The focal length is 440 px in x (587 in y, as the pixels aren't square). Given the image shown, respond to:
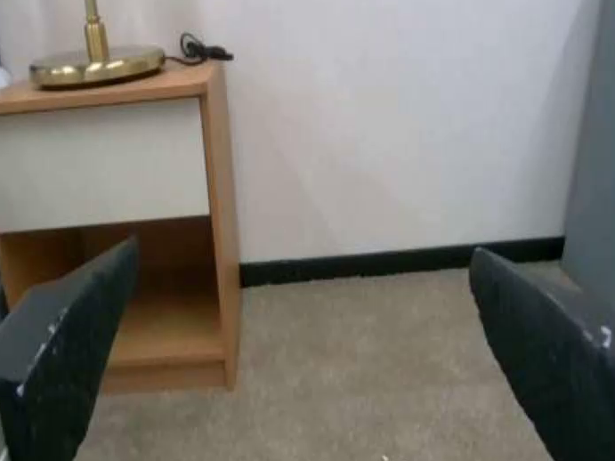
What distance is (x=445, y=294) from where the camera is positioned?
3.520 feet

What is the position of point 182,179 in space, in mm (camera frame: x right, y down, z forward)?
(-206, -62, 699)

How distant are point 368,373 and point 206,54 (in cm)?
59.0

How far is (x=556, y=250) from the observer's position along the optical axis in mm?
1163

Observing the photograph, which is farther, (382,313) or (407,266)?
(407,266)

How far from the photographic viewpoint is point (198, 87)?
0.666 metres

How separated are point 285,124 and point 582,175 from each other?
27.64 inches

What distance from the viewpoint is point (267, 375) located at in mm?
857

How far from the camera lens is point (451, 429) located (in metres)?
0.750

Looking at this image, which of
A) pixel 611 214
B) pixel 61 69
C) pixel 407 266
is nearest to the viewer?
pixel 61 69

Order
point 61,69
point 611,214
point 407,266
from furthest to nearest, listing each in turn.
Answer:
point 407,266
point 611,214
point 61,69

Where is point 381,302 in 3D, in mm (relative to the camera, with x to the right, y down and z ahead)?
(174, 129, 1051)

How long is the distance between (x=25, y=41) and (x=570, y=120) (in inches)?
49.43

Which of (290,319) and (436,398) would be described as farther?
(290,319)

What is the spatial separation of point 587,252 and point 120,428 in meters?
1.048

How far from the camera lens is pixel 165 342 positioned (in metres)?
0.825

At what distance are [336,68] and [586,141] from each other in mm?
588

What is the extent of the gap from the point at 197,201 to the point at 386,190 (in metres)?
0.531

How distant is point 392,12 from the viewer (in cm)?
98.6

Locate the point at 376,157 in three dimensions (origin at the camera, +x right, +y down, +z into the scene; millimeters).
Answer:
(160, -130, 1064)

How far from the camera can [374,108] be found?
1035 mm

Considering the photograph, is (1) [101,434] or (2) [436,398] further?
(2) [436,398]

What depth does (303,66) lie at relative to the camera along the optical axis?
0.997m
